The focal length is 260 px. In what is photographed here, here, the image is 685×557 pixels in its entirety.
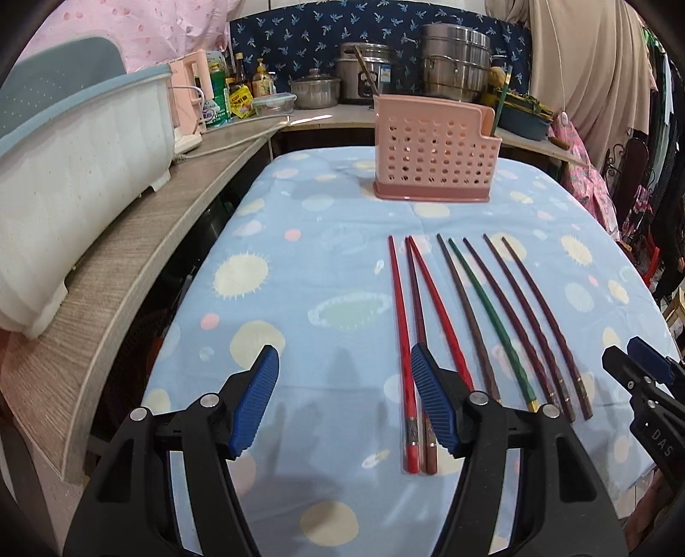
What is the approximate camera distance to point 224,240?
1.035 feet

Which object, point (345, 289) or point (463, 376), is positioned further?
point (345, 289)

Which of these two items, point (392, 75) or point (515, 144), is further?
point (392, 75)

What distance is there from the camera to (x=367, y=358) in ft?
0.647

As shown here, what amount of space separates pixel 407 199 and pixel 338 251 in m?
0.149

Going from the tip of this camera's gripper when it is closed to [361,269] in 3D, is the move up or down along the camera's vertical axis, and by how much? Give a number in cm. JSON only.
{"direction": "up", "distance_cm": 4.3}

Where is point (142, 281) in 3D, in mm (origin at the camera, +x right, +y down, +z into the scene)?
(-174, 4, 180)

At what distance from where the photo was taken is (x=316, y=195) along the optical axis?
1.257ft

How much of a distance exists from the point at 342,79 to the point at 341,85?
2.7 cm

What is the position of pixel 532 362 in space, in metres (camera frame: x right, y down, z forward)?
(0.164, 0.073, 0.177)

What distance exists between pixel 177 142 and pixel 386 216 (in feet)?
1.617

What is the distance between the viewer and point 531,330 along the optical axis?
199 millimetres

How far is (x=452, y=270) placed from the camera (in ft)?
0.840

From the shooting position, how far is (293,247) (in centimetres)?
29.4

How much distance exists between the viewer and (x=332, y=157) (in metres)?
0.506

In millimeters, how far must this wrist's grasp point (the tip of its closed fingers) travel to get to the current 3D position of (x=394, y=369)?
79

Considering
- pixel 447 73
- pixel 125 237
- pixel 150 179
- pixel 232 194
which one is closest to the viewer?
pixel 125 237

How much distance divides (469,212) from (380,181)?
5.36 inches

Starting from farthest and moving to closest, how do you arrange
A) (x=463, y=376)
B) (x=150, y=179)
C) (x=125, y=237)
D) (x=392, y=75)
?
(x=392, y=75)
(x=150, y=179)
(x=125, y=237)
(x=463, y=376)

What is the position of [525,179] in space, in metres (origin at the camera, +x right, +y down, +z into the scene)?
(0.396, -0.212, 0.442)

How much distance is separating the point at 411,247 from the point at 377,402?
0.175 meters

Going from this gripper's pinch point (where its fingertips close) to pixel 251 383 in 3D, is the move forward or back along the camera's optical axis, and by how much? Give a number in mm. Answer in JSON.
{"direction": "back", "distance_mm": 44}

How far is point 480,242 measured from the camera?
11.44 inches

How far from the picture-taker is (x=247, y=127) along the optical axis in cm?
54.1

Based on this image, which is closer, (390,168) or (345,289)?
(345,289)

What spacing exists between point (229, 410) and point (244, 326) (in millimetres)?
158

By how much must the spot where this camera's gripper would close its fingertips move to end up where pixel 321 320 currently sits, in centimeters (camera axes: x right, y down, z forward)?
(-1.9, 0.2, 9.4)
